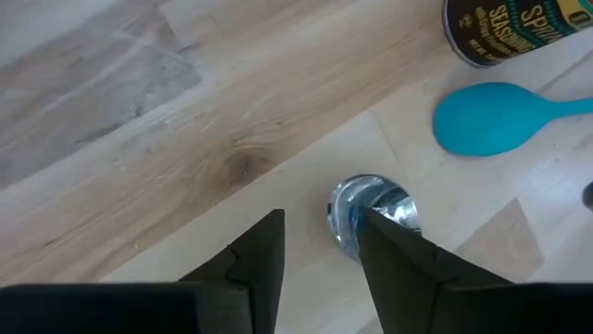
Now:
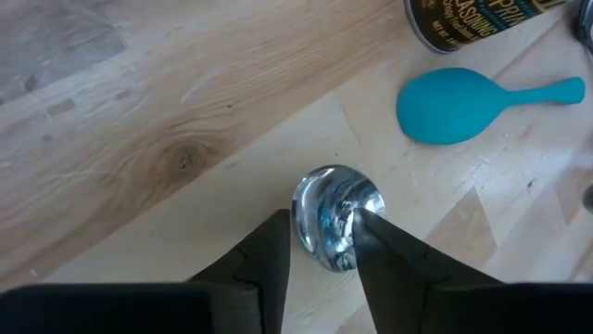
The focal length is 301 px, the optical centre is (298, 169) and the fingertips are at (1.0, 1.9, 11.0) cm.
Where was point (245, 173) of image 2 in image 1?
[290, 179]
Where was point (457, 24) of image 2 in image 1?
[493, 42]
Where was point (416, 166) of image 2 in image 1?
[453, 176]
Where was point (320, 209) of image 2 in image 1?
[351, 213]
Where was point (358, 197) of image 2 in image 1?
[388, 203]
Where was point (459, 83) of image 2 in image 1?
[498, 97]
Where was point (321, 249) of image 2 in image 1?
[353, 246]
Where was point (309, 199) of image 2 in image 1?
[341, 204]
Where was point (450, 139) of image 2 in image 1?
[488, 151]
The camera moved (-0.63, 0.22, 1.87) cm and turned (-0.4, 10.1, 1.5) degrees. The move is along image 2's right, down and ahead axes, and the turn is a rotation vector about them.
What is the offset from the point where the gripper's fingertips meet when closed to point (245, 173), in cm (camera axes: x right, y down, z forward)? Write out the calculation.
Match in image 1: (290, 179)
Lens distortion: small
With the camera's turn undone = (290, 179) rotated by (0.4, -10.1, -1.5) degrees = (236, 178)
Disparity in x = 236 - 245 = -9 px, too small to triangulate
Depth by eye ~ 10.7 cm
Right of the camera = (x - centre x) * depth / focal length = (245 - 298) * 10.7 / 301 = -1.9 cm
Down from the camera = (y - centre y) * depth / focal length = (173 - 169) * 10.7 / 301 = 0.1 cm
Offset = (right, down, depth) - fingertips = (-1.9, 0.1, 10.7) - (1.0, 1.9, 11.0) = (-2.9, -1.8, -0.3) cm
Between the fingers? maybe
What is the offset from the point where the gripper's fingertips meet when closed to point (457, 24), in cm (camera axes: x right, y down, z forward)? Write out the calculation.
Match in image 1: (493, 42)
Lens distortion: small
With the camera's turn undone = (493, 42) rotated by (0.4, -10.1, -1.5) degrees = (422, 47)
Disparity in x = 422 - 457 = -35 px
Pixels from centre = 422 - 298 = 124 px
Depth = (focal length * move right - pixels from centre * move ahead) / disparity = (301 * (-0.63) - 124 * 1.87) / (-35) = (-189.63 - 231.88) / (-35) = -421.51 / (-35) = 12.0 cm
Right of the camera = (x - centre x) * depth / focal length = (457 - 298) * 12.0 / 301 = 6.3 cm
Down from the camera = (y - centre y) * depth / focal length = (24 - 169) * 12.0 / 301 = -5.8 cm
Offset = (right, down, depth) - fingertips = (6.3, -5.8, 12.0) - (1.0, 1.9, 11.0) = (5.3, -7.7, 1.0) cm
Between the fingers? no
